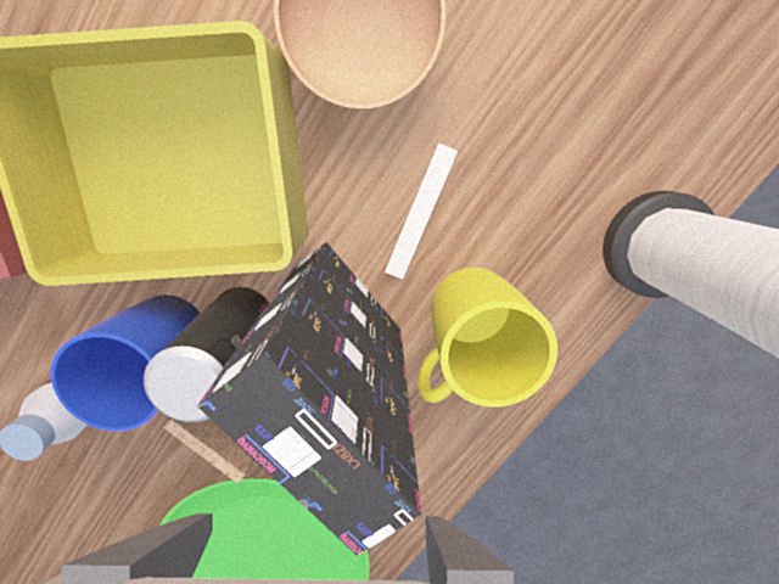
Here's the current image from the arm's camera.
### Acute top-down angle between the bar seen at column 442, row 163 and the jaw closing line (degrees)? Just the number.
69

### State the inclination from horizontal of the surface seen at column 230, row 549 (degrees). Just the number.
0

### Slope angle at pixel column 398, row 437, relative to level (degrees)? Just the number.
90

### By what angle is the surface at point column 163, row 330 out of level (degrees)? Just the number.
87

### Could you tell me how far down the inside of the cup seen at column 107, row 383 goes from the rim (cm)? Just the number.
10

